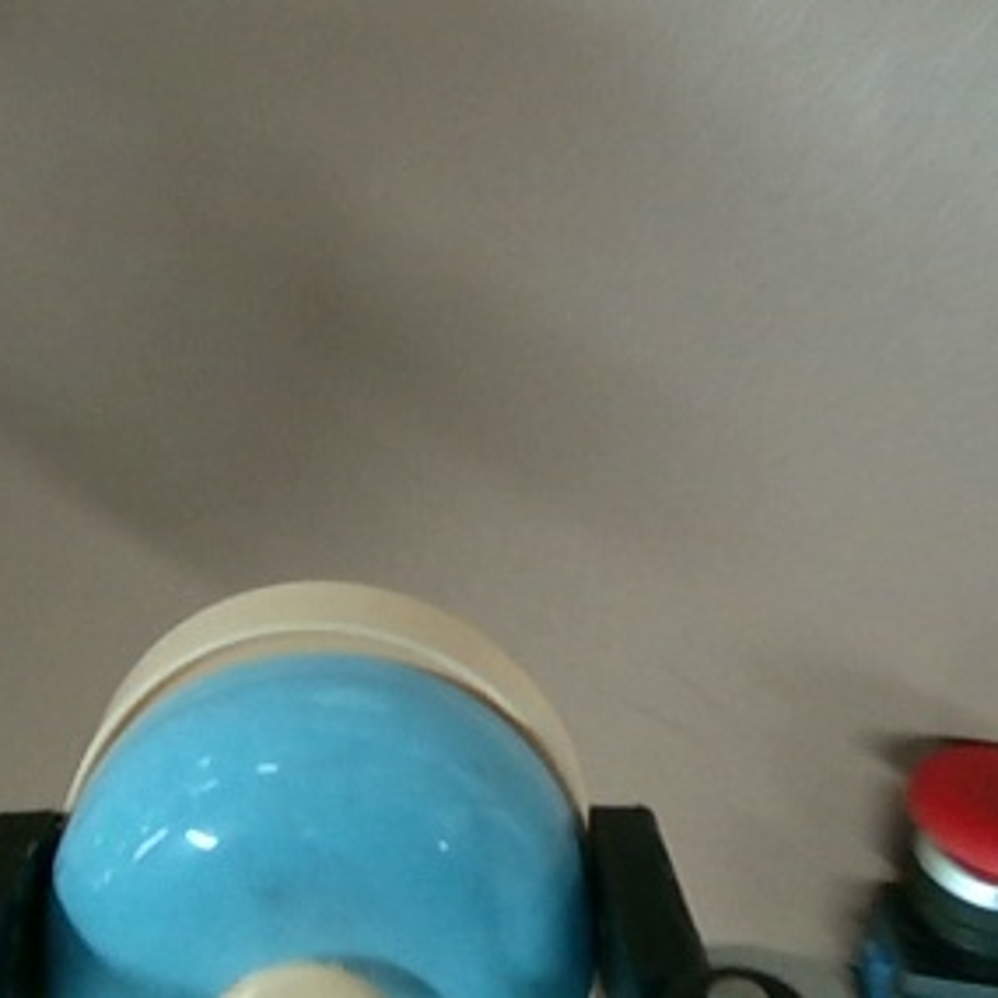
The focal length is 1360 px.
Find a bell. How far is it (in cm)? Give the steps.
Pixel: (320, 912)
Opposite edges: (54, 894), (586, 894)
Span in the image = 586 - 54 = 532 px
Physical span ~ 5.4 cm
Distance from the camera = focal length * physical span / span in the image = 1360 * 5.4 / 532 = 13.8 cm
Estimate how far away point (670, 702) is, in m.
0.29
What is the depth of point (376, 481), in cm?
28.8
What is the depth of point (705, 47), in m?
0.26
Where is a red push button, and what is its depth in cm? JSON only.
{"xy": [996, 866], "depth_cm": 26.2}
